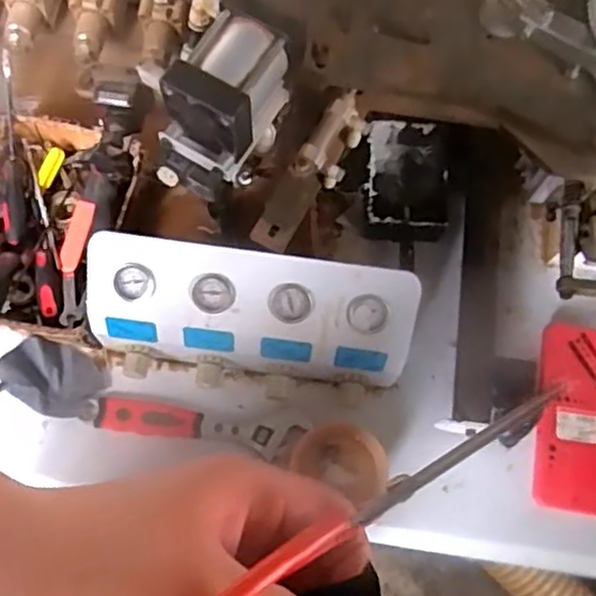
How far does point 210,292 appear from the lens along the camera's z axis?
0.763 m

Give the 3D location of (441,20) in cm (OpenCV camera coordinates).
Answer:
(13.9, -26.9, 68.0)

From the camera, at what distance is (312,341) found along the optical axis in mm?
781

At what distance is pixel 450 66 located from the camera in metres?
0.668

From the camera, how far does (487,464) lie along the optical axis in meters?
0.850

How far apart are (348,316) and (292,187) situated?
0.180 metres

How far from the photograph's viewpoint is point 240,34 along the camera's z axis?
0.592 metres

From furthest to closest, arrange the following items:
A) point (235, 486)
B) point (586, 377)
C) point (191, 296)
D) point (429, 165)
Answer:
point (429, 165)
point (586, 377)
point (191, 296)
point (235, 486)

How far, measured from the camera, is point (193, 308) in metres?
0.773

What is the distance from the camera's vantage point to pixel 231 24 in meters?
0.596

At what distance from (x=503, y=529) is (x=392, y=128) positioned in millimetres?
543

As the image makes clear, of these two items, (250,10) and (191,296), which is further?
(191,296)

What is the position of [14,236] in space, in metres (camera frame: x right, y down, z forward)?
(-0.368, -0.079, 0.889)

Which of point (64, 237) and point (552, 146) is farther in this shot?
point (64, 237)

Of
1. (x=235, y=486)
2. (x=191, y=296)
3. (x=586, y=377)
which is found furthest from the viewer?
(x=586, y=377)

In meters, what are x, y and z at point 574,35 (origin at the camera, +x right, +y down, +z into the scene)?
(0.250, -0.237, 0.634)

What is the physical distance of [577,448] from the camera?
84.2 centimetres

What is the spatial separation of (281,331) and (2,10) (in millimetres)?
456

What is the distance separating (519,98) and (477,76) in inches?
1.83

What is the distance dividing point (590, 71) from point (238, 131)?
0.329 m

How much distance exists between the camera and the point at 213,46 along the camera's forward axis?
1.948ft

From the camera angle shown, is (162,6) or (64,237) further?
(64,237)

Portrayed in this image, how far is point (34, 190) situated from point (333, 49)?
1.512 feet
